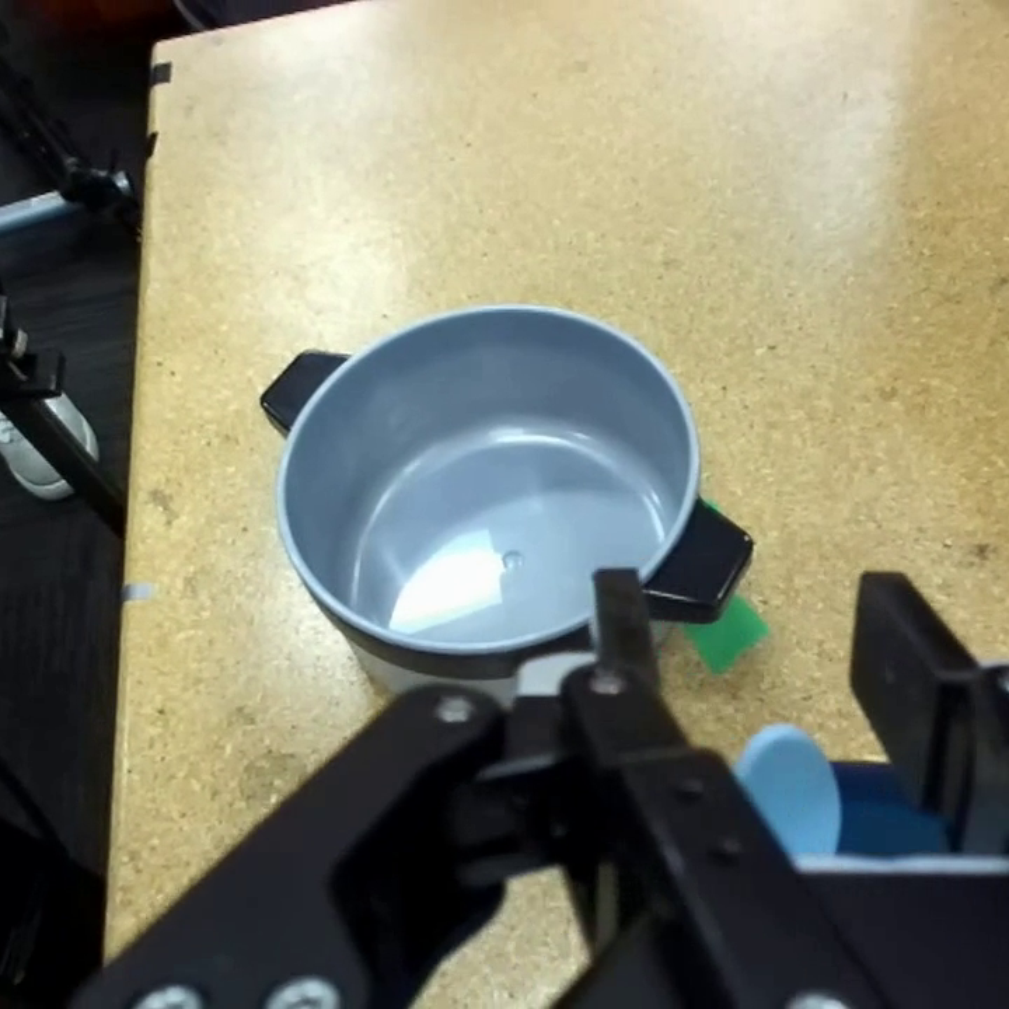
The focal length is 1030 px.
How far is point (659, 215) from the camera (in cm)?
43.9
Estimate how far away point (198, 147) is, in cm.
49.5
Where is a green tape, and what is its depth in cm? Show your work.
Location: (718, 649)
Edge pixels: (698, 652), (758, 616)
Apparent size = sqrt((758 - 698)**2 + (652 - 616)**2) = 70 px
True size ~ 2.3 cm
Depth = focal length * true size / apparent size = 1030 * 2.3 / 70 = 33.8 cm
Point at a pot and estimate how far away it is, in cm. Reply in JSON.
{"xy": [488, 467], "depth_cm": 36.4}
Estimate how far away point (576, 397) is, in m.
0.354
